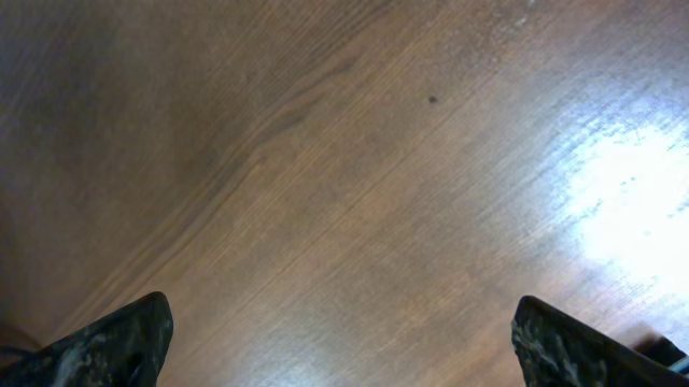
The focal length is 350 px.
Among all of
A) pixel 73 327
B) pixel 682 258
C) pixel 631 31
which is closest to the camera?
pixel 631 31

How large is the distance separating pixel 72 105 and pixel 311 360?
0.294 m

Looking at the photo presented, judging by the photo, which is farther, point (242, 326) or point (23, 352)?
point (23, 352)

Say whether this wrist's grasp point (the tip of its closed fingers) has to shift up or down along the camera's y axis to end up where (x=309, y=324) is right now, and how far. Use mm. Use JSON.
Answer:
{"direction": "down", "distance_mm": 80}

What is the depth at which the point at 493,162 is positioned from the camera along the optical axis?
10.05 inches

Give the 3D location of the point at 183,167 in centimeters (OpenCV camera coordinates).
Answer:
(-12.8, -2.0, 28.2)

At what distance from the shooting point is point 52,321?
0.334 metres

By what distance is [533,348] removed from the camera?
8.6 cm

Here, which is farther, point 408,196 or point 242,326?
point 242,326

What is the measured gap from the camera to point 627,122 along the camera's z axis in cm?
23.9

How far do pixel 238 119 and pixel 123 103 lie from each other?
96 mm

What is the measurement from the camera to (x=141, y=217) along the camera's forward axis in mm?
297

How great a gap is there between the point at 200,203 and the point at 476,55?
23.9 cm

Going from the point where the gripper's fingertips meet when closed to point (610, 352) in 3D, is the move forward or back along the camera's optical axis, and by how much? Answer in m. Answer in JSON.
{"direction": "back", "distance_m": 0.030}

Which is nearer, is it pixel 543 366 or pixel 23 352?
pixel 543 366

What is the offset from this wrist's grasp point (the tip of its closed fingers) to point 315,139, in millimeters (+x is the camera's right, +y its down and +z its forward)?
(-19, -75, 170)

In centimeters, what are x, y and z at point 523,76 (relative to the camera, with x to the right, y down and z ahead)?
(12.6, -8.0, 24.0)

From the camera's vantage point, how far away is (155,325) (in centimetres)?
8.8

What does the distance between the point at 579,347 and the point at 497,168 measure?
8.00 inches

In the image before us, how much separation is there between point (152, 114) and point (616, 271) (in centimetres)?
38.0

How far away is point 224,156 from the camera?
0.276m

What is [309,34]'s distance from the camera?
249mm

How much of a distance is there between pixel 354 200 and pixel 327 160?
0.037 meters

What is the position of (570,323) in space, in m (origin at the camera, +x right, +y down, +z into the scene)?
(0.050, 0.029, 0.076)

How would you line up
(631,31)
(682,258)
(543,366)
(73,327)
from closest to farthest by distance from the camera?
(543,366), (631,31), (682,258), (73,327)

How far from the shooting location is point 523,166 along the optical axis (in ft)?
0.832

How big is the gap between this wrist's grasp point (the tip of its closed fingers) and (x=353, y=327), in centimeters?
22.0
